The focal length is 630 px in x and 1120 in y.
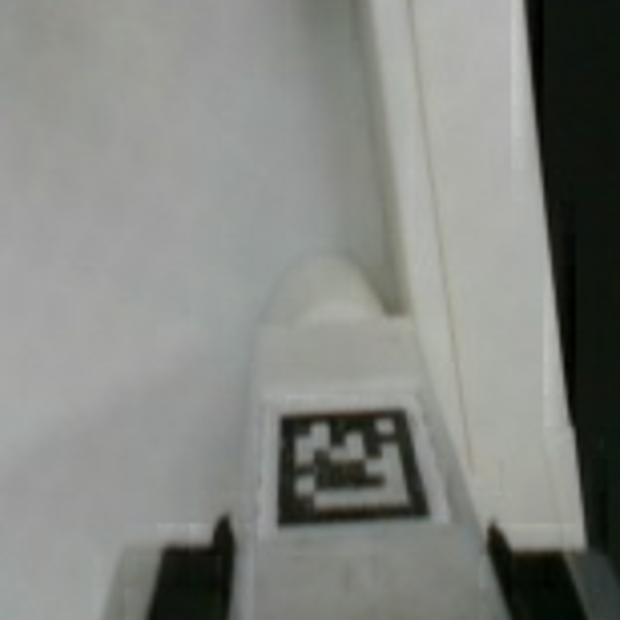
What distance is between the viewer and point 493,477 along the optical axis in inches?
5.13

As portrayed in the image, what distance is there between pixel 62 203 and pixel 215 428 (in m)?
0.04

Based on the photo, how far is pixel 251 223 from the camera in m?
0.15

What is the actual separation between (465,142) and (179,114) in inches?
2.48

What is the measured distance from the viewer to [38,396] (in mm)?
150

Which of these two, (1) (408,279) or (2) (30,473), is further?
(2) (30,473)

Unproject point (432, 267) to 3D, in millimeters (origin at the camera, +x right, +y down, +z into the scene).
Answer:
(24, -5, 122)

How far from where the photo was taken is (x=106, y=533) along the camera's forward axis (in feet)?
0.51

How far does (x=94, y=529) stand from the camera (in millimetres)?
156

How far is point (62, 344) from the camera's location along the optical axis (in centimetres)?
14.8

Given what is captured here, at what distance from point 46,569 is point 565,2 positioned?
0.14 m

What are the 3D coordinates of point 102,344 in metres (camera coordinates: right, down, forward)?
(-0.048, 0.004, 0.149)

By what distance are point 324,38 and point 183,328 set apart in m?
0.05

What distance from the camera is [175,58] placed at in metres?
0.14

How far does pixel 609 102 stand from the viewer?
0.15m

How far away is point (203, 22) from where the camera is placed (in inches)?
5.44

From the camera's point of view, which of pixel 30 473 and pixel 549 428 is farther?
pixel 30 473

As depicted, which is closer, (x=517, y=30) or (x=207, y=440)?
(x=517, y=30)

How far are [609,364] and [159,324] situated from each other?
110 mm

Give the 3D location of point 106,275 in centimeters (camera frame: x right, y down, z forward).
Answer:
(-4.6, -0.4, 14.6)
